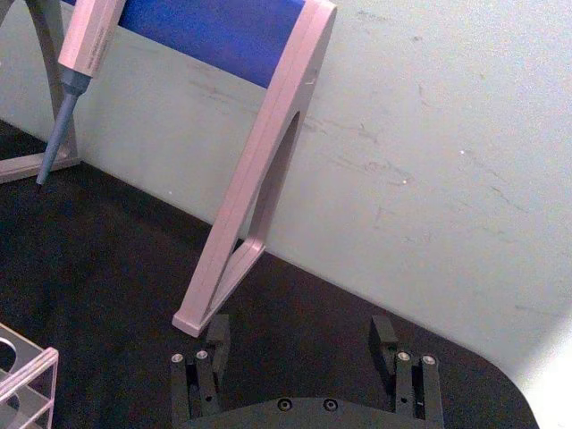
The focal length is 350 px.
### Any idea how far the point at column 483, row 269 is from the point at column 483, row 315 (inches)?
2.4in

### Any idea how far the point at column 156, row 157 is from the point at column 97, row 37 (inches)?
8.1in

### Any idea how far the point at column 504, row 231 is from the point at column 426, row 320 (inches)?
5.6in

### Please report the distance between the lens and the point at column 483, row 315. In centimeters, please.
41.8cm

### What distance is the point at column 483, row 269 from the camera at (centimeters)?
39.9cm

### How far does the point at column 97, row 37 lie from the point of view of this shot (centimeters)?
26.1cm

